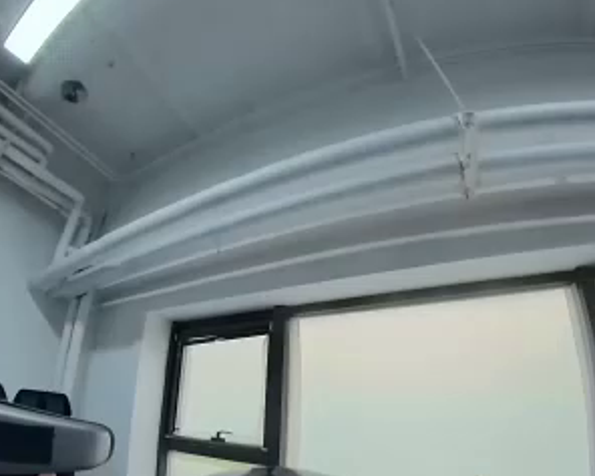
**Tell me which of pixel (328, 53) and pixel (346, 191) sits nearer to the lens.
A. pixel (346, 191) B. pixel (328, 53)**
A. pixel (346, 191)

**If I'm looking through this camera, how far away is pixel (107, 400)?
A. 3.03m B. 1.72m**
B. 1.72m

**For the log: distance between pixel (346, 354) and pixel (439, 336)?
A. 0.25m B. 0.52m**
B. 0.52m

**How far does the camera sit from pixel (360, 376)?
A. 2.39m B. 1.53m**
B. 1.53m

**Compared with pixel (489, 332), is pixel (346, 354) farther from the camera?
A. Yes B. No**
A. Yes

